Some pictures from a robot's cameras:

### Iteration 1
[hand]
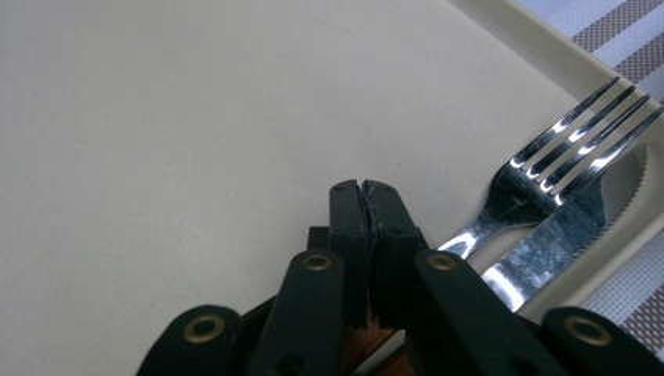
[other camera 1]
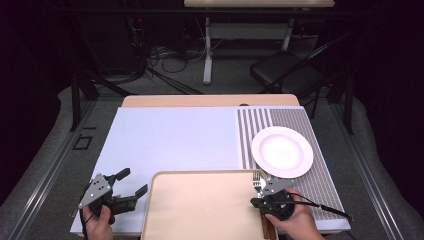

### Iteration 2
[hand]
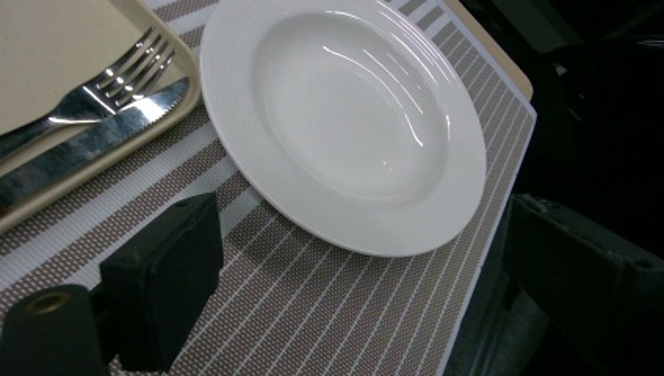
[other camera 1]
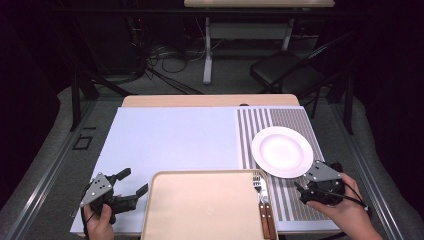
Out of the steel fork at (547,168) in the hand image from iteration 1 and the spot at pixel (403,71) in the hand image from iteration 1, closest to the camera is the steel fork at (547,168) in the hand image from iteration 1.
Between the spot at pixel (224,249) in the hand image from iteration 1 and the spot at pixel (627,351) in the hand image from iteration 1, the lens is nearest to the spot at pixel (627,351) in the hand image from iteration 1.
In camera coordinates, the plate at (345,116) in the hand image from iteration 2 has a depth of 24.6 centimetres.
